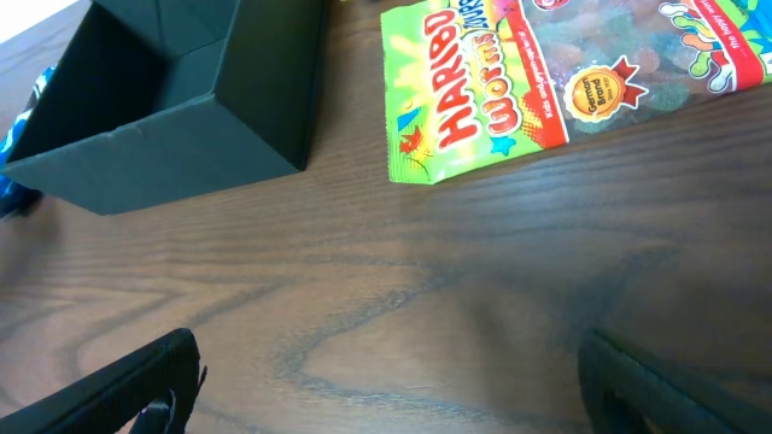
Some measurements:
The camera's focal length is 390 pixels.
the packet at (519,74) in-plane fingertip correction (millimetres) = 70 right; 54 up
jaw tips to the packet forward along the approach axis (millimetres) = 142
